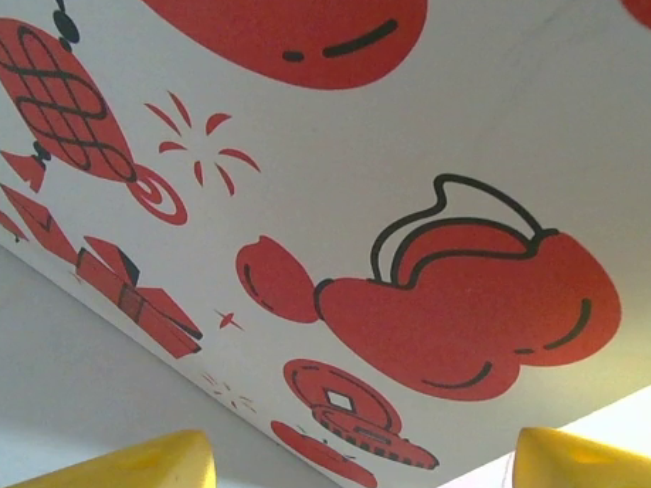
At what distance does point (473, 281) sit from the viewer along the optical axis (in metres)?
0.09

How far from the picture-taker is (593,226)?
0.07 metres

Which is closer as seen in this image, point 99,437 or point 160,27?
point 160,27

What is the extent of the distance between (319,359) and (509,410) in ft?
0.16

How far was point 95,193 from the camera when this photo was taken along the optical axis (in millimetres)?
148

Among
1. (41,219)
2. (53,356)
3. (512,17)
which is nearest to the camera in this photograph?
(512,17)

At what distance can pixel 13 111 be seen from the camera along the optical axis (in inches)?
5.57

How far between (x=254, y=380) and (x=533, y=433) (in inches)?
4.28

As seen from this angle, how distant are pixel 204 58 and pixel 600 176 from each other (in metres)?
0.06

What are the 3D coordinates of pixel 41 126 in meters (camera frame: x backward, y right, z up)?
(-0.139, -0.069, 0.028)

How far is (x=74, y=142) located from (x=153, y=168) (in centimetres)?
2.6

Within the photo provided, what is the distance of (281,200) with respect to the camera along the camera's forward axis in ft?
0.35

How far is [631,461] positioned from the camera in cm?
7.4

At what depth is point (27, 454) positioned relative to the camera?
0.624ft

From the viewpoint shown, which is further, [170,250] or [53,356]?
[53,356]

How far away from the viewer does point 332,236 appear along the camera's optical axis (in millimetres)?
106

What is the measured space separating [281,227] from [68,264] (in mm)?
118

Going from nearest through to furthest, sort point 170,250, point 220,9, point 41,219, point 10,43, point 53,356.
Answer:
point 220,9 < point 10,43 < point 170,250 < point 41,219 < point 53,356

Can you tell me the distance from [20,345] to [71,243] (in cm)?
5.4

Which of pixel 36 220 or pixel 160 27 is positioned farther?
pixel 36 220

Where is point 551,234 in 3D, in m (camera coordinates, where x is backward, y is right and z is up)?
(-0.079, 0.033, 0.001)

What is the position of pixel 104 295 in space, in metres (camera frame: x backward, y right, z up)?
(-0.200, -0.078, -0.018)

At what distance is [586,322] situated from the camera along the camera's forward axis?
0.09 metres
